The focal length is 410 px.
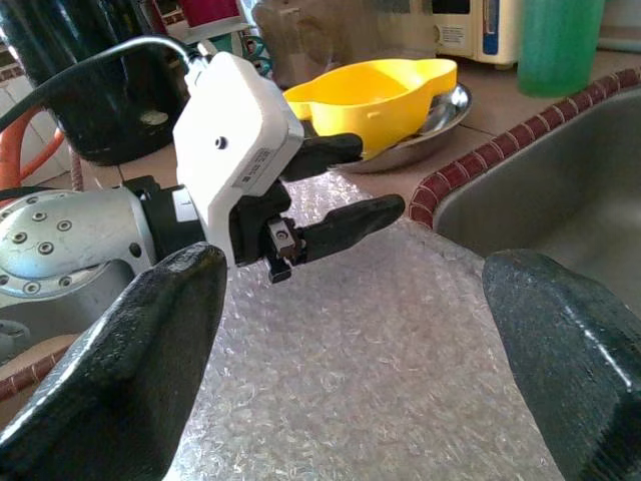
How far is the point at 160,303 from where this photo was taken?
6.9cm

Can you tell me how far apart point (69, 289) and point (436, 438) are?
0.152 meters

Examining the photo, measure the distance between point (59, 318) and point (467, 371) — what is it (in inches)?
6.55

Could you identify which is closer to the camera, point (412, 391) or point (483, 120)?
point (412, 391)

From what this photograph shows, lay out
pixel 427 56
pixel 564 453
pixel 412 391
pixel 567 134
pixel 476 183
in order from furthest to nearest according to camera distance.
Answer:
pixel 427 56 → pixel 567 134 → pixel 476 183 → pixel 412 391 → pixel 564 453

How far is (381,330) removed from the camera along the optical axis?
0.182m

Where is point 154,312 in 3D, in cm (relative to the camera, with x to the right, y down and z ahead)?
(-2.8, 1.3, 6.7)

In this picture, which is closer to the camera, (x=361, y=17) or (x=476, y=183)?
(x=476, y=183)

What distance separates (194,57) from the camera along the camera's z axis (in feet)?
0.556

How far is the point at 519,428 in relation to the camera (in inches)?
5.32

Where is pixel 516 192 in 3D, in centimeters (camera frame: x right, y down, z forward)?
(16.7, -3.6, 34.1)

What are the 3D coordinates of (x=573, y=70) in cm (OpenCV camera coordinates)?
(21.5, -14.0, 33.9)

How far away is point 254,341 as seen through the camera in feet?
0.647

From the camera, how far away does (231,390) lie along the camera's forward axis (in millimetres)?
179

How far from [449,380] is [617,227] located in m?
0.356

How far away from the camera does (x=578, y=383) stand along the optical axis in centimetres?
6.5

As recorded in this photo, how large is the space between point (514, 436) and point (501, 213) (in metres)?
0.241

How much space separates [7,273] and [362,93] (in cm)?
30.4

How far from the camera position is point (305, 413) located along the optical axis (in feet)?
0.529

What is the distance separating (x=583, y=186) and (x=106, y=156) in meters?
0.516

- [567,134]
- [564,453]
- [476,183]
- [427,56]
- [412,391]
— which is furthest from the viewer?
[427,56]

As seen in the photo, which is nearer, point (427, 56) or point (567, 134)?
point (567, 134)

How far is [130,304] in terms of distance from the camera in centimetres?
6.8
